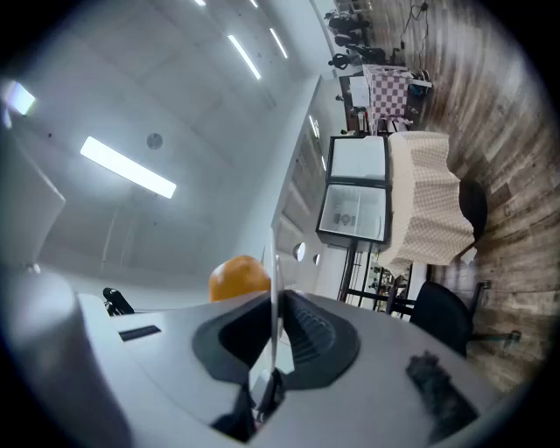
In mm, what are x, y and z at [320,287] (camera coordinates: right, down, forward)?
(1557, 2549, 4852)

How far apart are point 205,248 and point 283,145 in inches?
103.17

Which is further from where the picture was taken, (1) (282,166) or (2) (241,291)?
(1) (282,166)

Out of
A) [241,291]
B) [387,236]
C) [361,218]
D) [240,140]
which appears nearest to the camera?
[241,291]

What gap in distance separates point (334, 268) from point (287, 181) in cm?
416.8

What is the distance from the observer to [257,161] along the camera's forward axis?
265.0 cm

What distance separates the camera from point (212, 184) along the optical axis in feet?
8.061

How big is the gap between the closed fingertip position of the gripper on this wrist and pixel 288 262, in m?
4.833

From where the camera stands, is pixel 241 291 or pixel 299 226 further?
pixel 299 226

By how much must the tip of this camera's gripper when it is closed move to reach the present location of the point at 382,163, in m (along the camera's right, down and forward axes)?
(0.671, -0.449, 0.593)

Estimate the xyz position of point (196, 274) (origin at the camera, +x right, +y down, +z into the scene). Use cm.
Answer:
(-170.2, 102.0, 228.9)

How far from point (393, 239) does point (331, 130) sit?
18.691ft

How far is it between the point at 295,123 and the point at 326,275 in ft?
16.963

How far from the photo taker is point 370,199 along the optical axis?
0.910 m

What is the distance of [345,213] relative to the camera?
1.015m

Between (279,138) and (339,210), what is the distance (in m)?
2.461

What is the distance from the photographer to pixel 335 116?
13.251 ft

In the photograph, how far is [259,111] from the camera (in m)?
3.045

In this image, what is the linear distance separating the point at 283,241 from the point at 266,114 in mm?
4321

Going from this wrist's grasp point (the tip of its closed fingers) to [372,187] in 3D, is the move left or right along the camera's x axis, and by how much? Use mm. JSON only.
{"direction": "right", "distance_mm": 632}

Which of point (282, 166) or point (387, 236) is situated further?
point (282, 166)

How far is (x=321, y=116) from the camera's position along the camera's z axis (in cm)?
430.9

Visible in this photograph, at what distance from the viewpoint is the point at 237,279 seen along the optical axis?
0.107m

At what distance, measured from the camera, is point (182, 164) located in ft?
6.097

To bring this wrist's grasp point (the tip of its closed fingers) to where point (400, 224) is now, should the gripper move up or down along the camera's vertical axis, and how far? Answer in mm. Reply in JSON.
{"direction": "up", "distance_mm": 48}

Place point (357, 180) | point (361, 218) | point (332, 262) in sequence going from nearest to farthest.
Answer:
point (357, 180), point (361, 218), point (332, 262)

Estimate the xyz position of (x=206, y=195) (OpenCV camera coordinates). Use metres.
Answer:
(-1.474, -0.552, 2.388)
